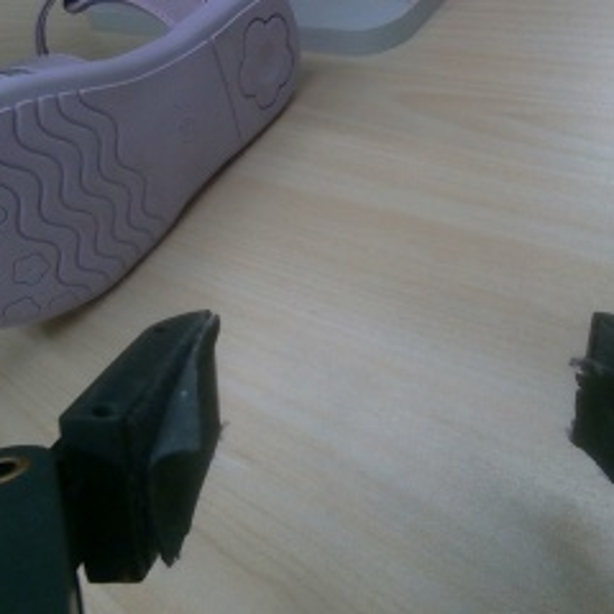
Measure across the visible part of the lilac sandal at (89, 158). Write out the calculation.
Actual size: about 6.7 cm
Edge pixels: (18, 67), (154, 243)
Apparent size = sqrt((154 - 18)^2 + (243 - 67)^2) = 222 px
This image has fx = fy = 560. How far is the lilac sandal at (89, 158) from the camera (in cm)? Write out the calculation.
Distance from the camera = focal length * actual size / apparent size = 560 * 6.7 / 222 = 16.9 cm
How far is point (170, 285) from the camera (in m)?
0.192
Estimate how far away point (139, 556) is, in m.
0.066
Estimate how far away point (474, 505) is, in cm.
12.5
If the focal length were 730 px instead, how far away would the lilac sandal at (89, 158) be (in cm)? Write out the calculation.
Distance from the camera = focal length * actual size / apparent size = 730 * 6.7 / 222 = 22.0 cm
